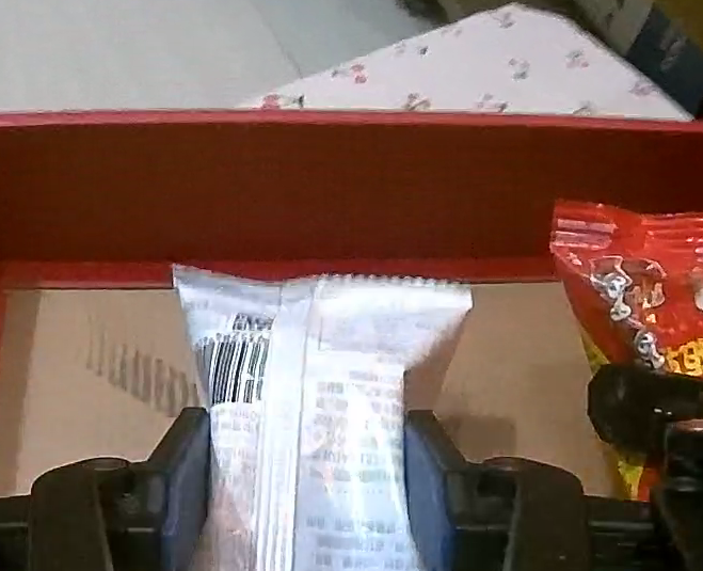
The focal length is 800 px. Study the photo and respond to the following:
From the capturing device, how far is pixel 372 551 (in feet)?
0.434

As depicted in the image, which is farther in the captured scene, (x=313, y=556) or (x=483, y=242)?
(x=483, y=242)

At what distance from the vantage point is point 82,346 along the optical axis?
0.243m

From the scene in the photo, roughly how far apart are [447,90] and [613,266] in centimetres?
17.3

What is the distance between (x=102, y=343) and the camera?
0.245 m

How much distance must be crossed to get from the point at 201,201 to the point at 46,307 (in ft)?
0.212

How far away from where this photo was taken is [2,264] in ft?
0.822

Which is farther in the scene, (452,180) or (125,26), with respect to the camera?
(125,26)

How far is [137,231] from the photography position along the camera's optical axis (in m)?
0.247

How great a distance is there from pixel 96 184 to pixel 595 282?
0.144 meters

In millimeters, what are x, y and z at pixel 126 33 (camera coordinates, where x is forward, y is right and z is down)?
(774, -232, -260)

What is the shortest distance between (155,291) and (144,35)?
1.956 ft

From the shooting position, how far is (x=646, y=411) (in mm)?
150

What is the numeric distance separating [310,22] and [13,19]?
326 millimetres

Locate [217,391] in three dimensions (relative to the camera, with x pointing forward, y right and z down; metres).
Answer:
(0.146, -0.025, 0.020)

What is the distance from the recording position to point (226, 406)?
0.144 m

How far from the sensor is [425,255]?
27.1 centimetres

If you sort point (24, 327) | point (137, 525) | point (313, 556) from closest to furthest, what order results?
point (137, 525) < point (313, 556) < point (24, 327)

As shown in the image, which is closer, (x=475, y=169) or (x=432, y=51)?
(x=475, y=169)

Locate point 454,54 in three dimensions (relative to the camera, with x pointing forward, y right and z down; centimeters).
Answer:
(34.8, 4.7, -10.4)

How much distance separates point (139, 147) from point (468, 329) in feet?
0.398

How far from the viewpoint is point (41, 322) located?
24.5 centimetres

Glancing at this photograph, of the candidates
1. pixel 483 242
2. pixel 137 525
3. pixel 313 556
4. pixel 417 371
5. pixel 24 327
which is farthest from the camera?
pixel 483 242
